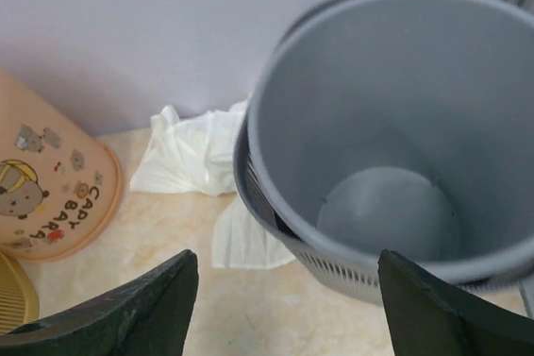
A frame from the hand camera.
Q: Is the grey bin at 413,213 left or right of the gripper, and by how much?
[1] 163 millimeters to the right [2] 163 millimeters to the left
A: 1
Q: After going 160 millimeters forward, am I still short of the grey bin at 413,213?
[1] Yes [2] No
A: 1
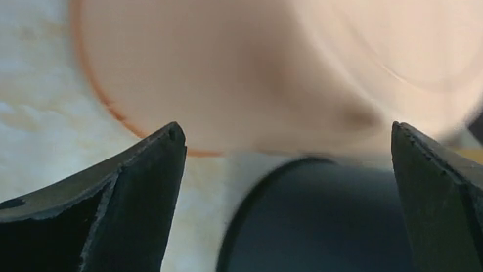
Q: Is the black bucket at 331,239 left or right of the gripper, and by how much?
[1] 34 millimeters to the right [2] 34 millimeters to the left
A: 1
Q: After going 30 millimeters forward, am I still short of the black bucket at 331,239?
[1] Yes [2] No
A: 2
